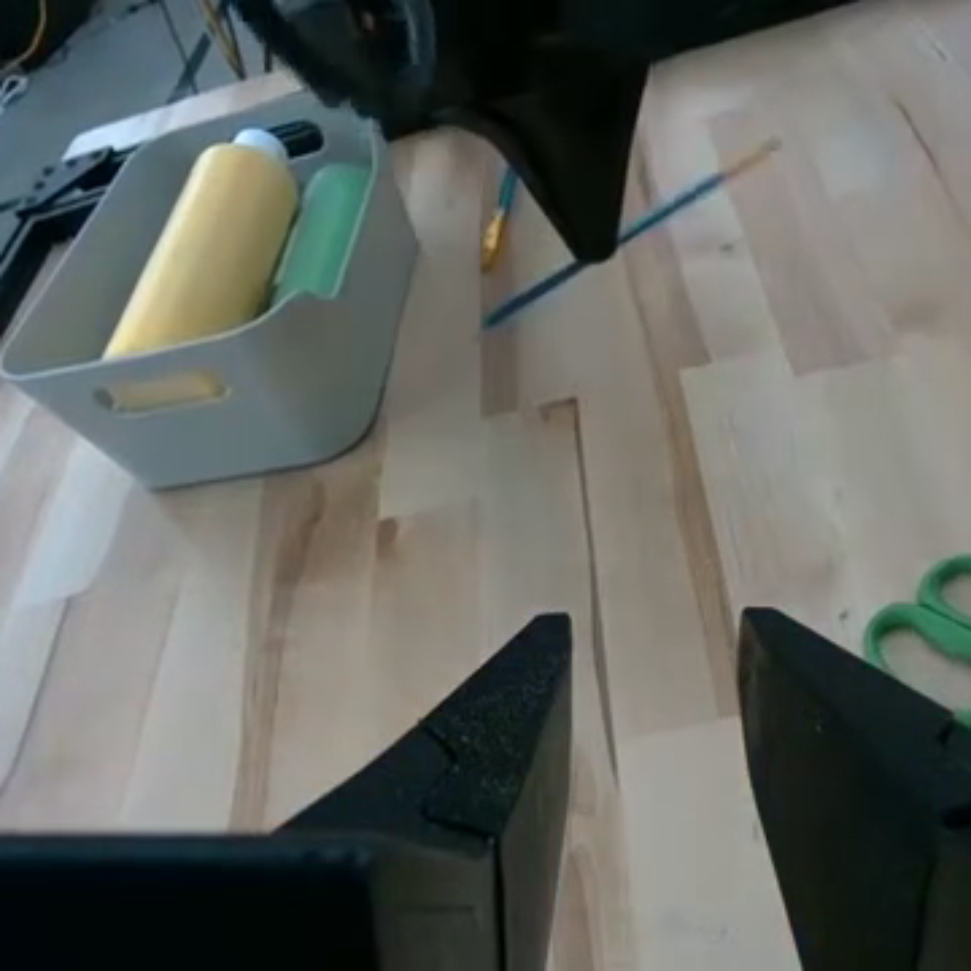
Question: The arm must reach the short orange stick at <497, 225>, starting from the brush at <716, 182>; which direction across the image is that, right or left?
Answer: left

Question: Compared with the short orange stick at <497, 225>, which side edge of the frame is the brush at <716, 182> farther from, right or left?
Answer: left

